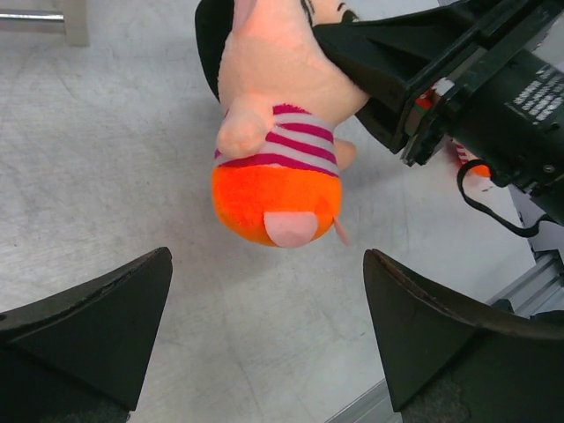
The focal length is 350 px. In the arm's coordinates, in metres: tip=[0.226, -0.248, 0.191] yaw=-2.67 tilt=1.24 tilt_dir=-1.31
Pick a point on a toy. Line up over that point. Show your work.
Toy: pixel (285, 97)
Spot straight below the gripper: (171, 285)
Gap right in the image ~ 0.015 m
Gap up in the image ~ 0.092 m
Image right, in the arm's axes = (cos(yaw), sin(yaw)) = (cos(-2.67), sin(-2.67)) = (-0.891, -0.454)
Image up, in the arm's axes = (-sin(yaw), cos(yaw)) = (0.454, -0.891)
Move = gap right * image right + gap up * image up = 0.015 * (-0.891, -0.454) + 0.092 * (0.454, -0.891) = (0.028, -0.089) m
Target = tip + move = (0.226, -0.248) + (0.028, -0.089) = (0.254, -0.337) m
Length of the move = sqrt(0.028**2 + (-0.089)**2) = 0.093 m
Lined up before moving (within 0.02 m)? 0.093 >= 0.02, so no
